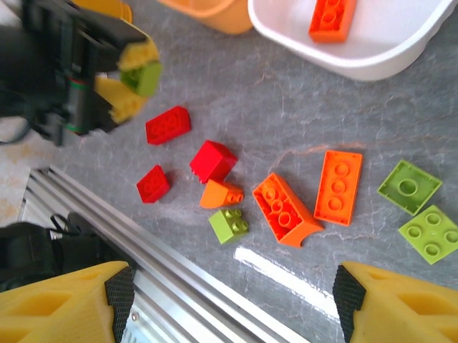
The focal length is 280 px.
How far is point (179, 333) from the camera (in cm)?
34.9
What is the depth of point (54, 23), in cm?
17.0
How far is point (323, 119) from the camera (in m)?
0.28
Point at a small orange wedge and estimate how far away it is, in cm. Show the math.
Location: (220, 194)
Edges: (203, 193), (241, 200)
Size in the image = √((241 − 203)² + (200 − 193)²) = 39 px
Physical size ≈ 4.2 cm
Depth = focal length × physical size ÷ size in the image = 280 × 4.2 ÷ 39 = 30.2 cm
